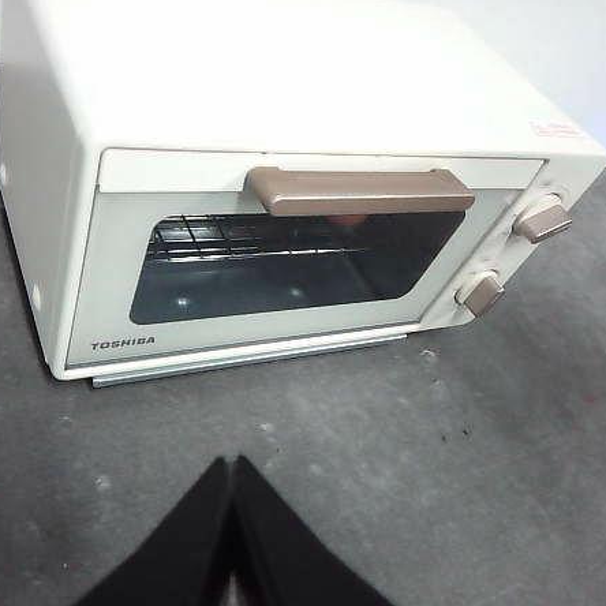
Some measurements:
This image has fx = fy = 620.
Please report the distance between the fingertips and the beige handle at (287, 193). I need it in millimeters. Estimated at 198 mm.
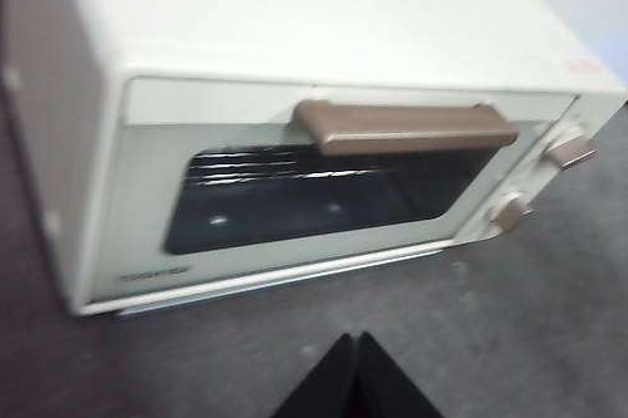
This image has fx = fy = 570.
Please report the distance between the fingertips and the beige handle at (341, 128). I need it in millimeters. Estimated at 149 mm.
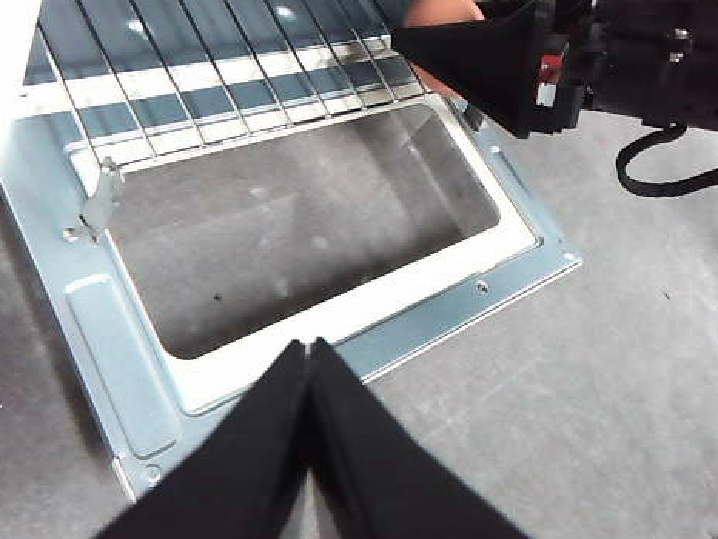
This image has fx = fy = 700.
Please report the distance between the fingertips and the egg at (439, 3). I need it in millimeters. Estimated at 294 mm.
